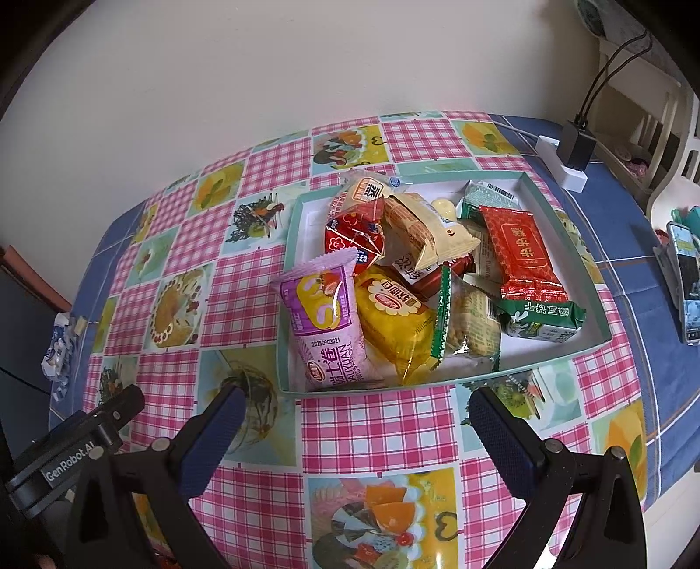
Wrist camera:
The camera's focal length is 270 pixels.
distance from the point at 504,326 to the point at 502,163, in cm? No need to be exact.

27

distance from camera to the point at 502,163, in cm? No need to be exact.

31

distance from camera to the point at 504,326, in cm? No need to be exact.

20

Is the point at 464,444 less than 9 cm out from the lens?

Nope.

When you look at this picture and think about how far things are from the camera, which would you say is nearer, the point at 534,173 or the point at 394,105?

point at 534,173

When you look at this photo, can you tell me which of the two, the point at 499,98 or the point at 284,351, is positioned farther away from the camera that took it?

point at 499,98

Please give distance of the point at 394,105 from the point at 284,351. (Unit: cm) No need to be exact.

46

